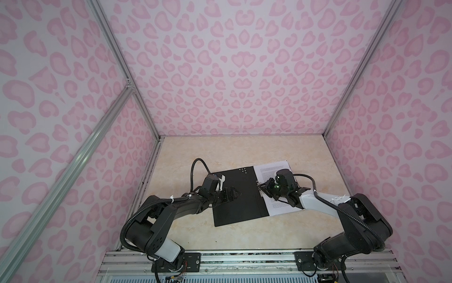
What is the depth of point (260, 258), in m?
0.76
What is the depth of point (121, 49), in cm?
84.0
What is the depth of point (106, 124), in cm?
73.7
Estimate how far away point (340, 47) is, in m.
0.84
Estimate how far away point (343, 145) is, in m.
1.10
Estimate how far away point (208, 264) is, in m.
0.75
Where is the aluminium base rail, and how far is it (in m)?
(116, 264), 0.763 m
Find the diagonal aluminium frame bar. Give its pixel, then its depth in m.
(58, 184), 0.551 m
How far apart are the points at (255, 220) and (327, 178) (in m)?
0.50
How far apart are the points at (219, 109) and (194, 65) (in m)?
0.29
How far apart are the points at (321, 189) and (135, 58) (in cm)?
118.5
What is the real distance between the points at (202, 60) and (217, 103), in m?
0.26
